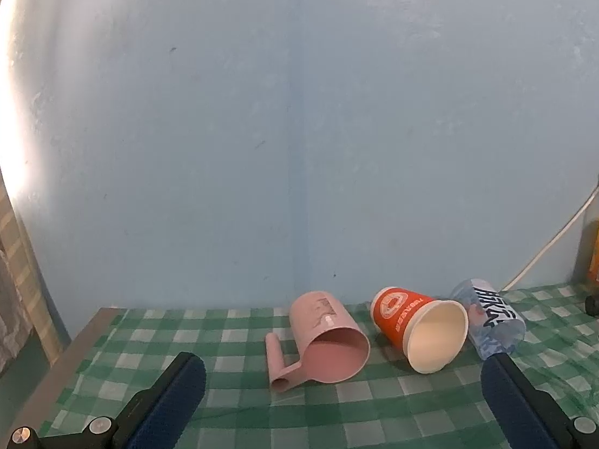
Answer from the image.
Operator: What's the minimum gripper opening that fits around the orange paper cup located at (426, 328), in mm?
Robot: 76 millimetres
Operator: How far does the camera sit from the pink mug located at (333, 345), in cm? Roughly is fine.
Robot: 36 centimetres
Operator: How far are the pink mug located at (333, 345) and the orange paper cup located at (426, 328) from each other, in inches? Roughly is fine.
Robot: 4 inches
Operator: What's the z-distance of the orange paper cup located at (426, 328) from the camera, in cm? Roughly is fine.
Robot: 36 centimetres
